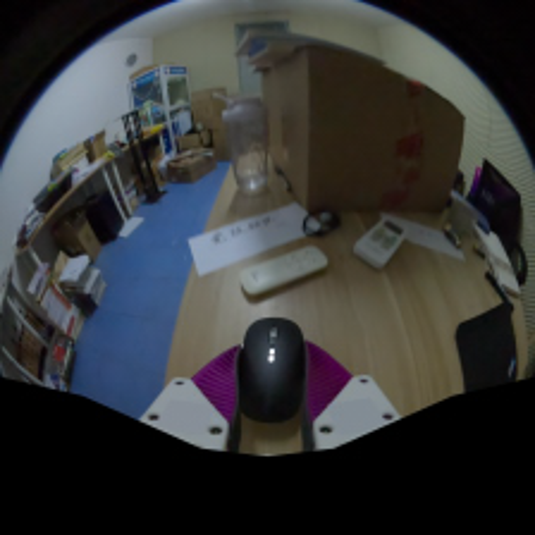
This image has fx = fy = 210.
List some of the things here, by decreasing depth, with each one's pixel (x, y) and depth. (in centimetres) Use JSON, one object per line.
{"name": "large cardboard box", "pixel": [185, 142], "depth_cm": 236.0}
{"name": "large cardboard box", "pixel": [208, 111], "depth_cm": 220.4}
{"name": "large cardboard box", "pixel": [189, 168], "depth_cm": 207.8}
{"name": "white paper strip", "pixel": [249, 237], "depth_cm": 33.8}
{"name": "white paper strip", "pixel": [421, 235], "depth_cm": 32.9}
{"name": "clear plastic bottle", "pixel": [244, 120], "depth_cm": 31.2}
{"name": "white air conditioner remote", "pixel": [378, 244], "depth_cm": 28.7}
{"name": "white remote control", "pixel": [266, 275], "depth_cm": 26.5}

